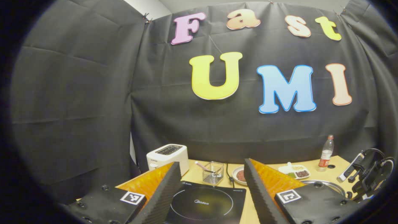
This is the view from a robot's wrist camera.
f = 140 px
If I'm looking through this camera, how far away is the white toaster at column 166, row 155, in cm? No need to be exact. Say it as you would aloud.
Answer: Sixty centimetres.
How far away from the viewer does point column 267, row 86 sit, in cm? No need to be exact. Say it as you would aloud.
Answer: Seventy-three centimetres.
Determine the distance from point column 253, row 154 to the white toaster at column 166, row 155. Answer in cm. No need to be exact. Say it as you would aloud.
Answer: Fifty-two centimetres.
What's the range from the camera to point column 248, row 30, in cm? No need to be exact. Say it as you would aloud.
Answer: Seventy-four centimetres.
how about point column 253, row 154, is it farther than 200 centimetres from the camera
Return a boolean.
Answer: False
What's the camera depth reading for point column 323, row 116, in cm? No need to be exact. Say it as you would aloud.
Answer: Fifty-eight centimetres.
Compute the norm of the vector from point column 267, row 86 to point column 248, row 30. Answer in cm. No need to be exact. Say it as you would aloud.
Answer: Forty-nine centimetres.
